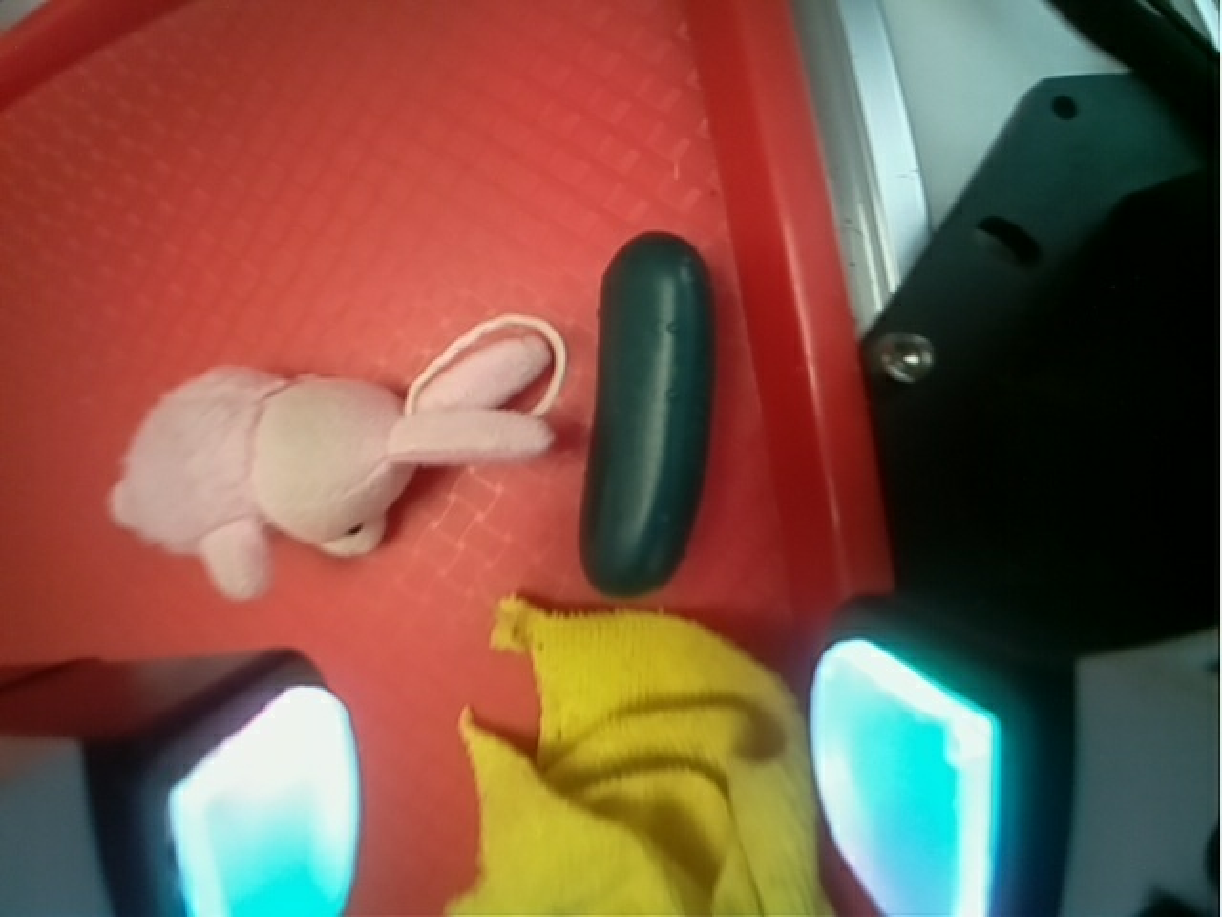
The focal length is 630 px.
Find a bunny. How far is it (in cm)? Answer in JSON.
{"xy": [285, 470], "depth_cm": 12.5}
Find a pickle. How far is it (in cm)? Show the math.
Location: (644, 438)
Opposite edges: (635, 594), (667, 235)
Apparent span = sqrt((667 - 635)^2 + (594 - 235)^2) = 360 px
Real span ≈ 7.1 cm
Depth = focal length * real span / apparent span = 630 * 7.1 / 360 = 12.4 cm
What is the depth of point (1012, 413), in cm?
11.4
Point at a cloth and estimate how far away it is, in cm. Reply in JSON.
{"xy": [648, 763], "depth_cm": 13.3}
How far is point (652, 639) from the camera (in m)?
0.140
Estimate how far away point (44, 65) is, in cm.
17.0
